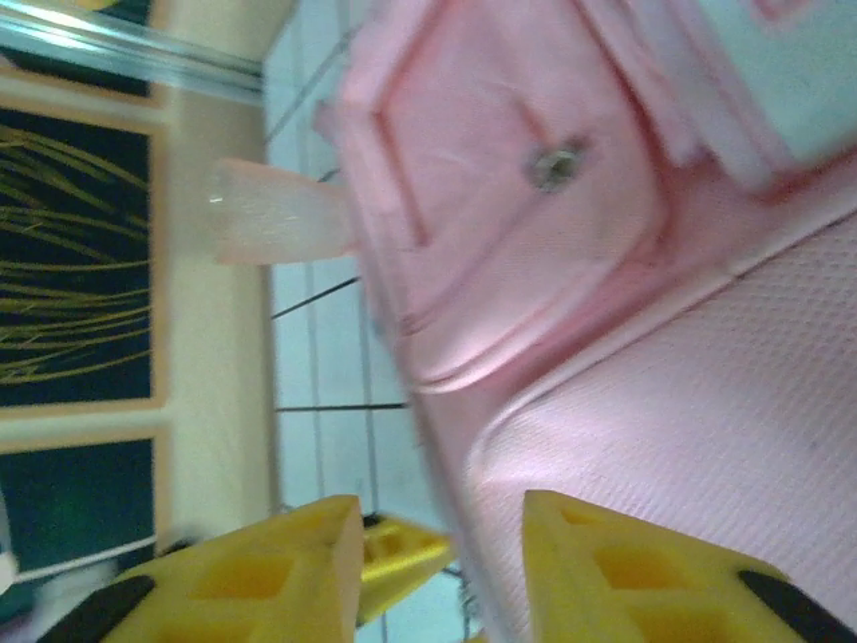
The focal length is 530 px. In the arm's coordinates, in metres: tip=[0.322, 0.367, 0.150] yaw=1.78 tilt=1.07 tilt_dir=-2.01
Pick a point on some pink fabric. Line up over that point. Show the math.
Pink fabric: pixel (671, 402)
Spot straight below the gripper: (639, 481)
Gap right in the picture ~ 0.011 m
Gap up in the picture ~ 0.019 m
Picture right, in the arm's axes = (cos(yaw), sin(yaw)) = (cos(1.78), sin(1.78)) = (-0.208, 0.978)
Picture up, in the arm's axes = (-sin(yaw), cos(yaw)) = (-0.978, -0.208)
Move = gap right * picture right + gap up * picture up = 0.011 * (-0.208, 0.978) + 0.019 * (-0.978, -0.208) = (-0.021, 0.007) m
Target = tip + move = (0.322, 0.367) + (-0.021, 0.007) = (0.301, 0.374) m
Length of the move = sqrt((-0.021)**2 + 0.007**2) = 0.022 m
Already lined up (within 0.02 m)? 0.022 >= 0.02, so no
